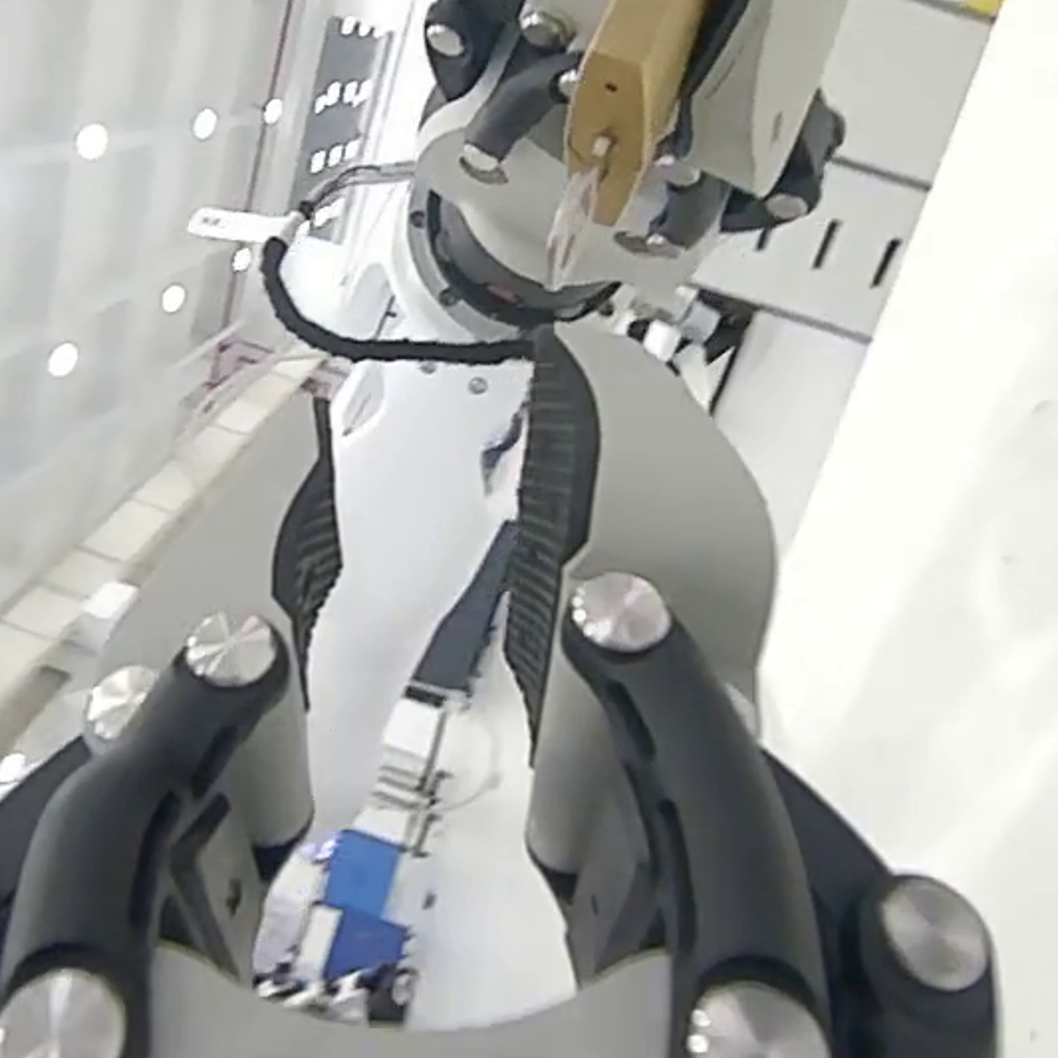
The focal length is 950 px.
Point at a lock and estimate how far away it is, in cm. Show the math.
Location: (644, 6)
Endpoints: (600, 18), (691, 48)
Size in the image = sqrt((691 - 600)^2 + (48 - 18)^2) = 96 px
Physical size ≈ 1.4 cm
Distance from the camera = focal length * physical size / size in the image = 950 * 1.4 / 96 = 13.9 cm
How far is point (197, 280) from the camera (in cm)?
782.2
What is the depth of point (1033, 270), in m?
0.425
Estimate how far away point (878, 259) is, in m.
1.933
